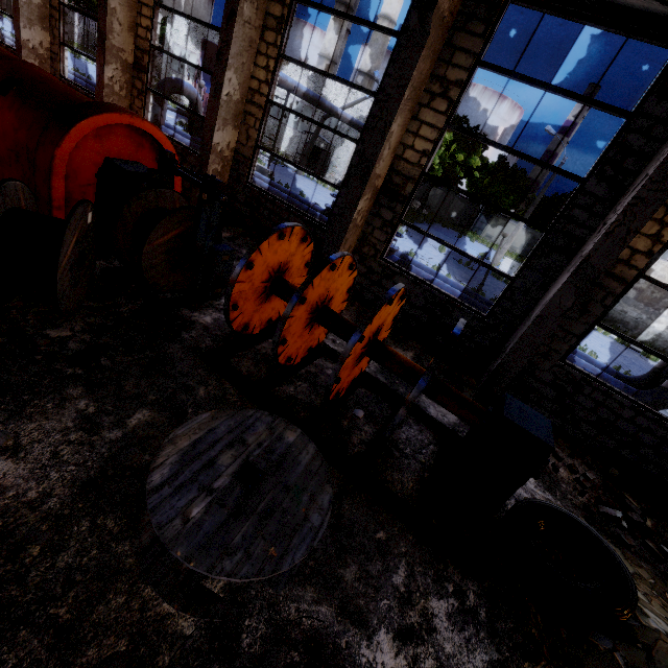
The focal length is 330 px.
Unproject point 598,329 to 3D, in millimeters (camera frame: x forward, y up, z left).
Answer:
(22031, 310, -17453)

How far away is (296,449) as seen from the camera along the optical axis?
3363 mm

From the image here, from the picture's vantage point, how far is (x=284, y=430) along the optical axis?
11.5 ft

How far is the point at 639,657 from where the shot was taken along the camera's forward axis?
3.26 metres

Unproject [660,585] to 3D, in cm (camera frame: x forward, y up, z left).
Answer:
(480, -361, -468)

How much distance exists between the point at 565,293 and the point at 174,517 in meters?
6.67

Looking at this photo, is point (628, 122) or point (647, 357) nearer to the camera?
point (628, 122)

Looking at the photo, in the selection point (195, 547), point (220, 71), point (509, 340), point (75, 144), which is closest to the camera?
point (195, 547)

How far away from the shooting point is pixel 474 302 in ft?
34.7

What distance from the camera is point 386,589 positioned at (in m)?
3.34

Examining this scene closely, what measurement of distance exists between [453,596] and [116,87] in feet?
47.4

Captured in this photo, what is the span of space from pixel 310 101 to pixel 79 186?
18.5 metres

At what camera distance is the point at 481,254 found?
3033cm

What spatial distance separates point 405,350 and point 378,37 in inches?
2114

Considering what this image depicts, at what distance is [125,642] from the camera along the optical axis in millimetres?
2359

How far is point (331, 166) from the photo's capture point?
1276 inches

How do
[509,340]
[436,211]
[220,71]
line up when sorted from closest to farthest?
[509,340] < [220,71] < [436,211]

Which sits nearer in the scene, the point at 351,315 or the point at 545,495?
the point at 545,495

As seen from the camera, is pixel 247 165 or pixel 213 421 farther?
pixel 247 165

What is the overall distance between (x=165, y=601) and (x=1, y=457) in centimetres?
195

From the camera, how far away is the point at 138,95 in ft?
33.9

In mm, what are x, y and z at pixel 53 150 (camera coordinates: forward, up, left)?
(5238, 2873, 4395)

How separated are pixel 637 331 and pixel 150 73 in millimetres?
31756
